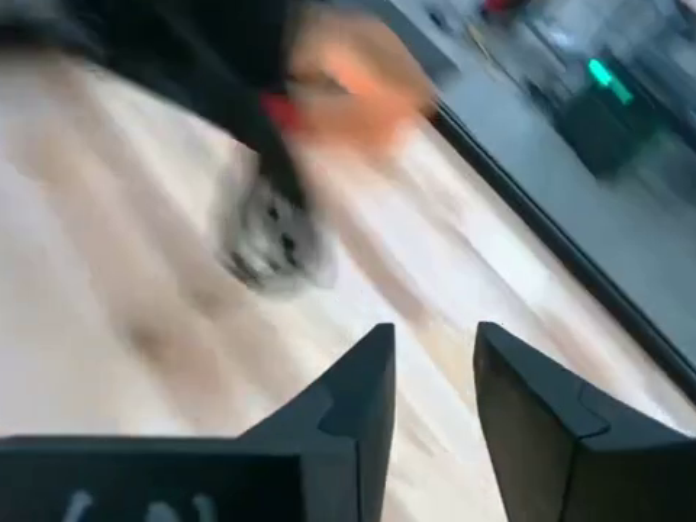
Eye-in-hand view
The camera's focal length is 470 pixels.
1. Quick one: the spot at column 367, row 84 nearer the lens than the spot at column 445, row 319?
nope
2. What's the camera's distance to the spot at column 561, row 164?
248.7 cm
3. What distance is the spot at column 576, row 158 from the camera at?
259.6 cm
4. The spot at column 205, row 361 and the spot at column 274, row 190: which of them is farther from the lens?
the spot at column 205, row 361
5. What depth would a depth sensor at the camera report for the spot at column 360, row 131?
48.2 cm
6. The spot at column 360, row 131 is how far from the spot at column 445, row 319?
21.4 cm
